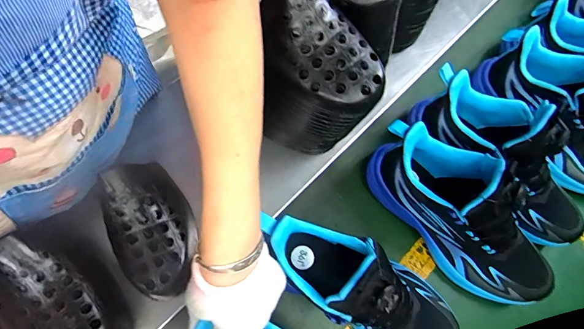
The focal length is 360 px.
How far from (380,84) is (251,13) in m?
0.145

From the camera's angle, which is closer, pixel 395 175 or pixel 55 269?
pixel 55 269

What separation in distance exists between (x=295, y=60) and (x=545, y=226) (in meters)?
0.380

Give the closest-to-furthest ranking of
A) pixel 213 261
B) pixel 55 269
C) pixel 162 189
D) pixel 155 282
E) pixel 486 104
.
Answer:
pixel 213 261, pixel 55 269, pixel 155 282, pixel 162 189, pixel 486 104

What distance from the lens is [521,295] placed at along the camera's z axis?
0.422 meters

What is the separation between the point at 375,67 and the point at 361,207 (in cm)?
21.4

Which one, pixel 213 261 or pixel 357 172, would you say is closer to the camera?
pixel 213 261

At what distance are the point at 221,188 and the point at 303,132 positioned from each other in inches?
6.91

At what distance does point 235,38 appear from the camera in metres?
0.246

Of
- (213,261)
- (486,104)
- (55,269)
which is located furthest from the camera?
(486,104)

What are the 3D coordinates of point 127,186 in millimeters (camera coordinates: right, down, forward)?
(-173, 23, 376)

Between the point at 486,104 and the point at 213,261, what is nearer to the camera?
the point at 213,261

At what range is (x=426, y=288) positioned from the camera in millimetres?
422

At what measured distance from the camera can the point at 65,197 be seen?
1.216 feet

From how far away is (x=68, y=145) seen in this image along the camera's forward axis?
295 millimetres

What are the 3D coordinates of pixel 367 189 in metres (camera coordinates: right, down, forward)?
(0.105, 0.034, 0.496)

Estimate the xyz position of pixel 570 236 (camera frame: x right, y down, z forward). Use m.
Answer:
(0.350, 0.090, 0.449)

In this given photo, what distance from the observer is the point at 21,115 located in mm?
229

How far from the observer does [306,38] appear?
1.105 feet

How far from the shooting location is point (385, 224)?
1.592 feet

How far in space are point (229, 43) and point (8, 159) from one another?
169 mm

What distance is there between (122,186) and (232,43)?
0.215 metres

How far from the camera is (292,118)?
401 mm
